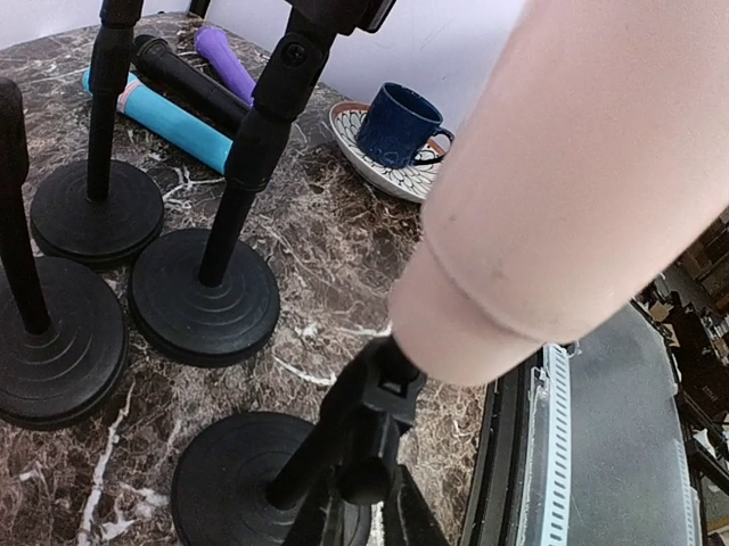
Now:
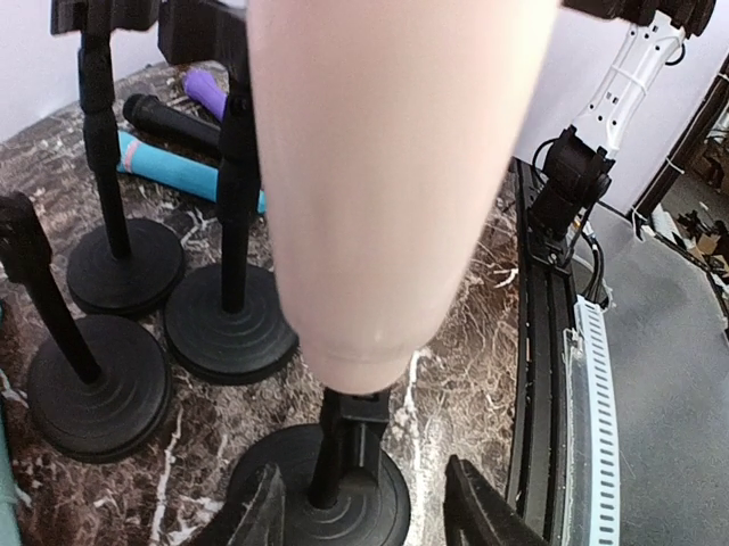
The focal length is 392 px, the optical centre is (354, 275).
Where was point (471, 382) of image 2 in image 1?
[440, 405]
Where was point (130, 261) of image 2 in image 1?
[105, 205]
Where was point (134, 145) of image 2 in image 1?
[135, 84]
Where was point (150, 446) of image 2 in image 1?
[93, 420]
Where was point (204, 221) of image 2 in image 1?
[190, 181]
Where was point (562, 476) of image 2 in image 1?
[516, 513]
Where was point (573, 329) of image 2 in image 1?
[541, 368]
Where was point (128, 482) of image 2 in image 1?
[61, 457]
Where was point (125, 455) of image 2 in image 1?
[63, 425]
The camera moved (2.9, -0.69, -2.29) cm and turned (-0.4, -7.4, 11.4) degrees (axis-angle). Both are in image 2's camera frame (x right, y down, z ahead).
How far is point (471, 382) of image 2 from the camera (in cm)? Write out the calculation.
Match in image 1: (440, 405)
Lens distortion: too large to triangulate
Estimated depth ≈ 31.3 cm
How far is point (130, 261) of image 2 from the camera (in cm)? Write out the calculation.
Match in image 1: (105, 205)
Lens distortion: too large to triangulate
Estimated depth ≈ 28.7 cm
